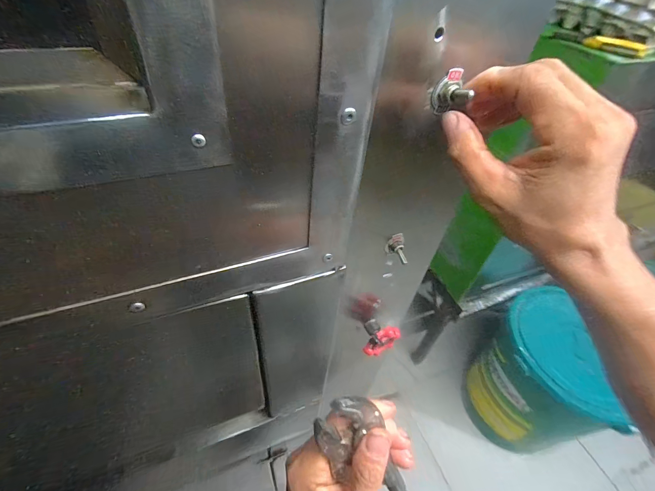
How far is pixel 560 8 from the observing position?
0.71 metres

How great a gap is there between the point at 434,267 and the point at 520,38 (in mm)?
987

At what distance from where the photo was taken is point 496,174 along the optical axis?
0.20m

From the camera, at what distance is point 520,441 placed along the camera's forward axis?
45.95 inches

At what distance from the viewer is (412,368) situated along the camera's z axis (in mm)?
1413

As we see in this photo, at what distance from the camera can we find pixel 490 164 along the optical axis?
197 millimetres

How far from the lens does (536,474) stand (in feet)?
3.73

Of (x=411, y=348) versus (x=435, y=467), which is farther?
(x=411, y=348)

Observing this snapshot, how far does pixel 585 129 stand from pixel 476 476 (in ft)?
4.71

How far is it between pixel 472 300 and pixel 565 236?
1.03m

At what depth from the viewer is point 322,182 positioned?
0.645 feet

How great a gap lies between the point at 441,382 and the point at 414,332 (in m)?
0.23

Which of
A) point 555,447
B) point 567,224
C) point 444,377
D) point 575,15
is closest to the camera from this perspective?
point 567,224

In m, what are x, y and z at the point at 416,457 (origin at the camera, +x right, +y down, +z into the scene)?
(0.354, 0.832, 1.267)

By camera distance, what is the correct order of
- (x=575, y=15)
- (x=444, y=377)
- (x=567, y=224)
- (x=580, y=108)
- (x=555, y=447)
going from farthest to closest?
(x=444, y=377) → (x=555, y=447) → (x=575, y=15) → (x=567, y=224) → (x=580, y=108)

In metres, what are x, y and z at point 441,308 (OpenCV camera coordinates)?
(0.424, 0.231, 1.185)

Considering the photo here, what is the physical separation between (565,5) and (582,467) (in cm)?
137.5

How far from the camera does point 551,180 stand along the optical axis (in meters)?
0.18

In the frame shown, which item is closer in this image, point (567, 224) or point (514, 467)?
point (567, 224)

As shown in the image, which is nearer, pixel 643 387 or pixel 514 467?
pixel 643 387

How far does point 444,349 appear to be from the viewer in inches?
54.41

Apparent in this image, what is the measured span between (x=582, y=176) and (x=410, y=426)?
140.7cm

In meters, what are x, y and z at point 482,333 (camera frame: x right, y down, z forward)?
(0.645, 0.364, 1.329)
